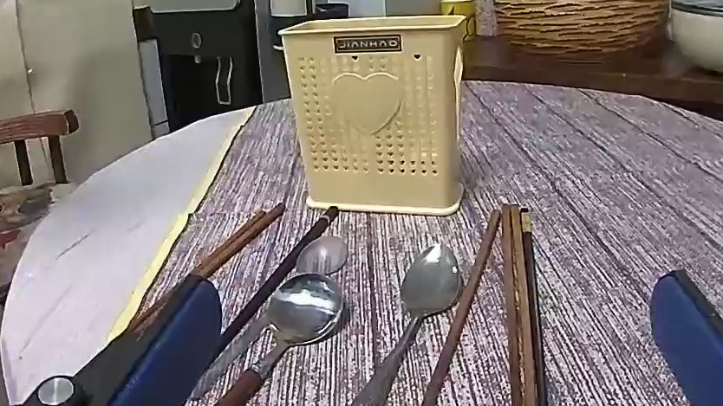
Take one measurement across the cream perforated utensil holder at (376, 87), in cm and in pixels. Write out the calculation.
Physical size: about 13.3 cm
Edges: (294, 114), (459, 114)
Size in pixels = 459 - 294 = 165 px
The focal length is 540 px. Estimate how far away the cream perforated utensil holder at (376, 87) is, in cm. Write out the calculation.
Depth = focal length * physical size / size in pixels = 540 * 13.3 / 165 = 43.5 cm
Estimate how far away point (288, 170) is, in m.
0.533
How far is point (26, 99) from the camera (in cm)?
85.7
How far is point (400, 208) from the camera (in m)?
0.436
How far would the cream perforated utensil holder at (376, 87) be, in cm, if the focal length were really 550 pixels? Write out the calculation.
Depth = focal length * physical size / size in pixels = 550 * 13.3 / 165 = 44.3 cm
